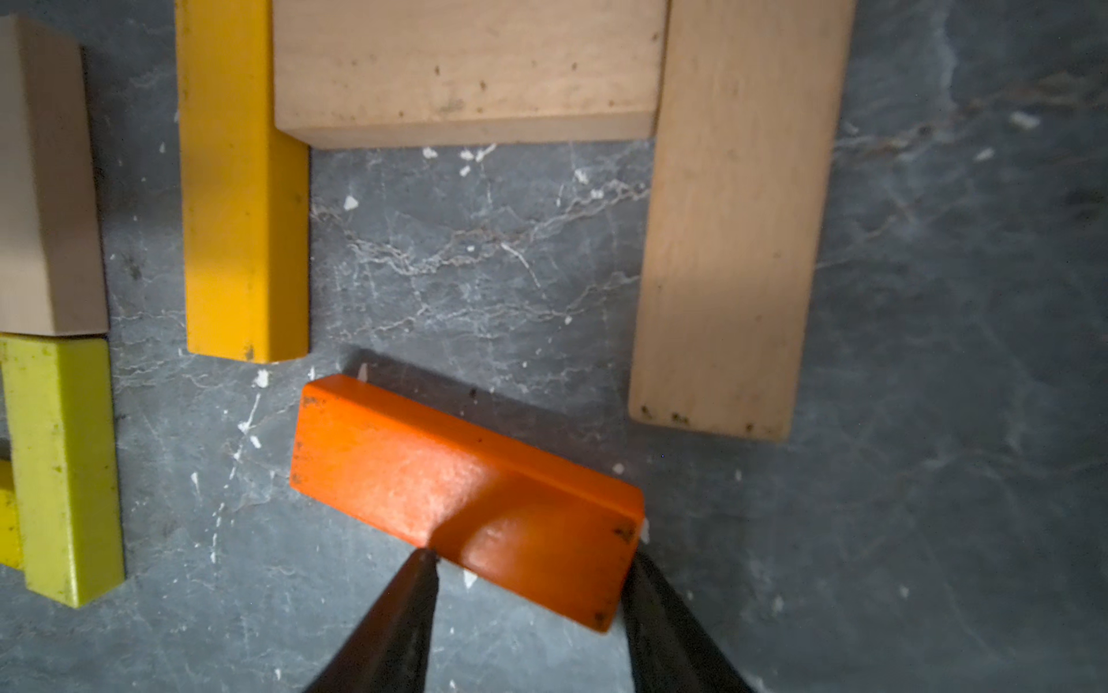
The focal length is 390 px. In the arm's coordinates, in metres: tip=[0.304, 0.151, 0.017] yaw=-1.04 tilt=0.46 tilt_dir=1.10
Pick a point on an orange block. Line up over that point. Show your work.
Orange block: pixel (456, 479)
Spot straight below the gripper: (536, 568)
Gap right in the picture ≈ -0.017 m
Gap up in the picture ≈ 0.022 m
Picture right, in the arm's axes = (cos(yaw), sin(yaw)) = (cos(-1.04), sin(-1.04)) = (0.506, -0.862)
Picture up, in the arm's axes = (-sin(yaw), cos(yaw)) = (0.862, 0.506)
Move = gap right · picture right + gap up · picture up = -0.017 · (0.506, -0.862) + 0.022 · (0.862, 0.506) = (0.010, 0.026) m
Target = tip + move = (0.304, 0.151) + (0.010, 0.026) = (0.314, 0.177) m
Distance to move = √(0.010² + 0.026²) = 0.028 m
Lined up to begin with (within 0.02 m)? 0.028 ≥ 0.02, so no
